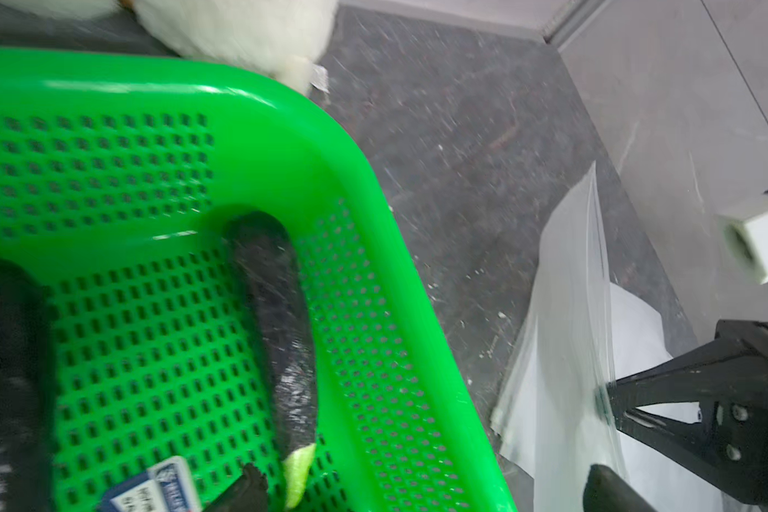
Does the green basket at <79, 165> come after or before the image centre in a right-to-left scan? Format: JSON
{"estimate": "after"}
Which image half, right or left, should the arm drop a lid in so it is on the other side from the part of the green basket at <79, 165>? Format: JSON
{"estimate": "right"}
